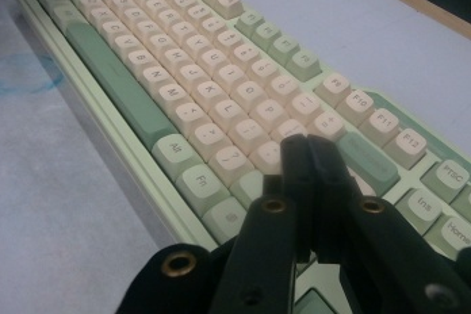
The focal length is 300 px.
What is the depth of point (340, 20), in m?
0.311
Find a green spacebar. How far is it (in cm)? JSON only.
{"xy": [150, 125], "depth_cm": 15.3}
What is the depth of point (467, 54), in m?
0.310
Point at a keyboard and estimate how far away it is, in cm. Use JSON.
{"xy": [200, 85], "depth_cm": 17.3}
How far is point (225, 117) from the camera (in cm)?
16.2
